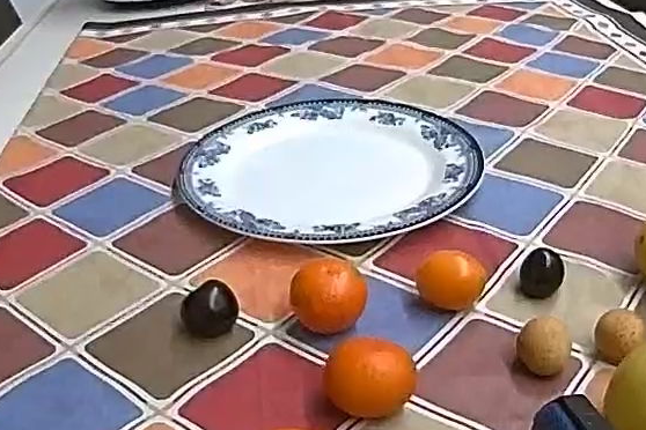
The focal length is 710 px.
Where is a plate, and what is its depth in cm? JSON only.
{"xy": [357, 167], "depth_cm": 51.6}
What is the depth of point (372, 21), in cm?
85.5
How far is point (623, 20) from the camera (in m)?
0.807
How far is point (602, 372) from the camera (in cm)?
30.9
